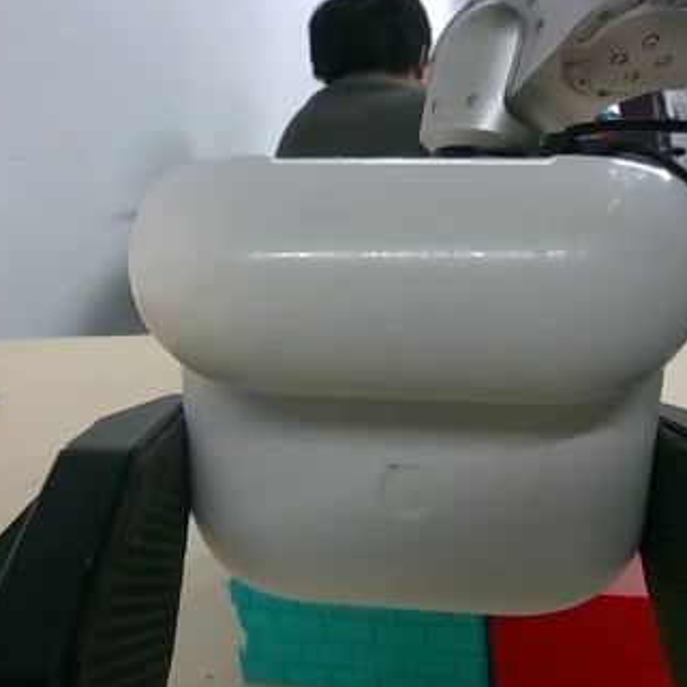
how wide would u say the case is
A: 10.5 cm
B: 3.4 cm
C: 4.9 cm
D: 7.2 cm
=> C
